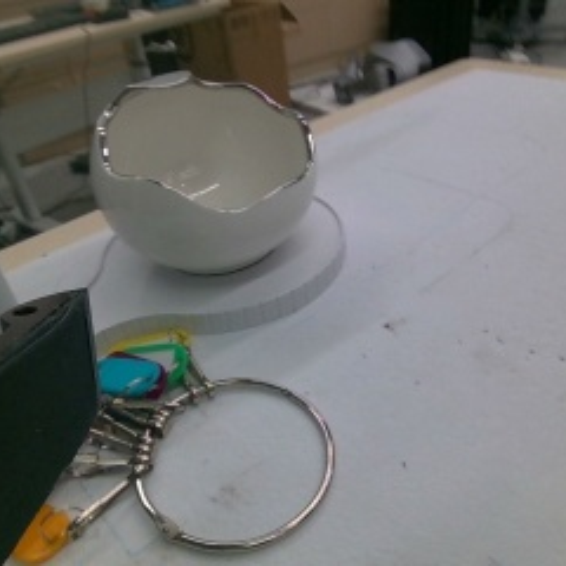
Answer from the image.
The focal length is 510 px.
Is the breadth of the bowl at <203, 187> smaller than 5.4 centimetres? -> No.
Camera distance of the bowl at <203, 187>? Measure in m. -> The depth is 0.352 metres.
